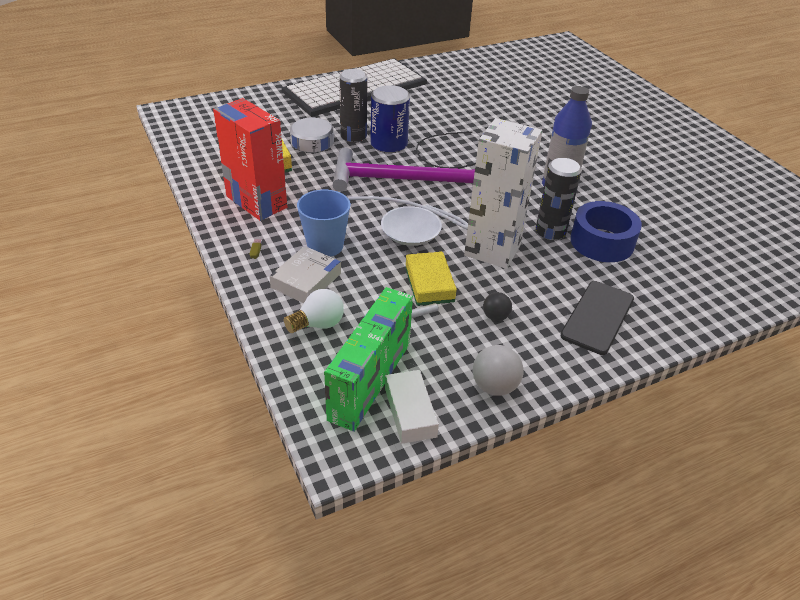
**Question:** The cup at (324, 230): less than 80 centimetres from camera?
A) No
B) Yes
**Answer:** A)

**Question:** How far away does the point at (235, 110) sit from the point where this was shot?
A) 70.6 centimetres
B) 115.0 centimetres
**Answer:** B)

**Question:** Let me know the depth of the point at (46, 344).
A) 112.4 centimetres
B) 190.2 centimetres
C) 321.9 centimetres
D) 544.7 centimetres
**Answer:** B)

